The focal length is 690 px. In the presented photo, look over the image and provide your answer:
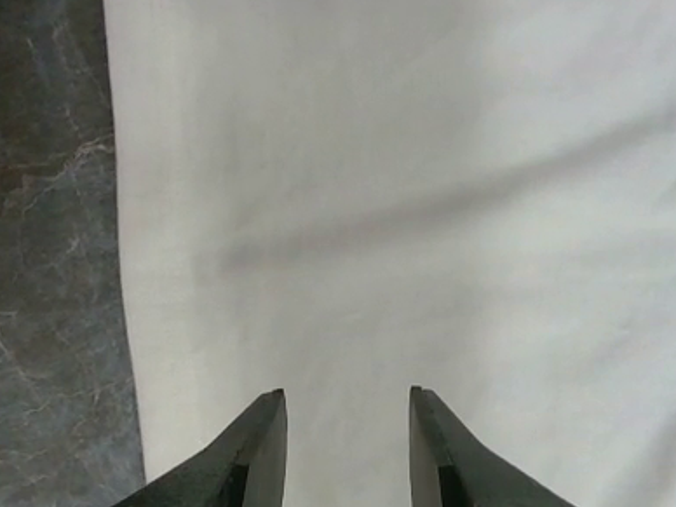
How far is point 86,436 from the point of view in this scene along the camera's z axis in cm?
24.0

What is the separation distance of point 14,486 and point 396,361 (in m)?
0.145

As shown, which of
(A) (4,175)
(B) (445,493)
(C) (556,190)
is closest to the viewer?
(B) (445,493)

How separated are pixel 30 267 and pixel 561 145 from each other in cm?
19.1

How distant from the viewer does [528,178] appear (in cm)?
25.1

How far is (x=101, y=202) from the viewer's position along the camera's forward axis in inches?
9.16

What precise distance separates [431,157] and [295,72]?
0.181 ft

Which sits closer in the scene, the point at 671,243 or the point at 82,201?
the point at 82,201

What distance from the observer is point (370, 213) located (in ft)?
0.803

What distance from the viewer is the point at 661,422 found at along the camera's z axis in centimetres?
26.7

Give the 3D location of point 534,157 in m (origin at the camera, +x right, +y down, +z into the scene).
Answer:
(0.071, -0.034, 0.250)

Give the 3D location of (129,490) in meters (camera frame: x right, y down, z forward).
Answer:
(-0.076, 0.087, 0.243)

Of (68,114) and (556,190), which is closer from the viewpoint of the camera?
(68,114)

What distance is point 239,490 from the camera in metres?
0.088

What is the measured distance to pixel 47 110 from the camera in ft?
0.747

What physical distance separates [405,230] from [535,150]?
5.6cm

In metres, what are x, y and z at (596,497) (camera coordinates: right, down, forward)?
(0.106, 0.100, 0.268)

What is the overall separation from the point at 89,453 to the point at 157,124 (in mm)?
118

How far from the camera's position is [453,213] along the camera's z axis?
0.249 m

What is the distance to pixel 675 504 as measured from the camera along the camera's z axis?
0.272 meters

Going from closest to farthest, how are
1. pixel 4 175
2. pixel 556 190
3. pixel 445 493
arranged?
pixel 445 493 < pixel 4 175 < pixel 556 190

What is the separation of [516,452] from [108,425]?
15.5 centimetres

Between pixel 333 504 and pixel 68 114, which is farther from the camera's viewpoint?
pixel 333 504
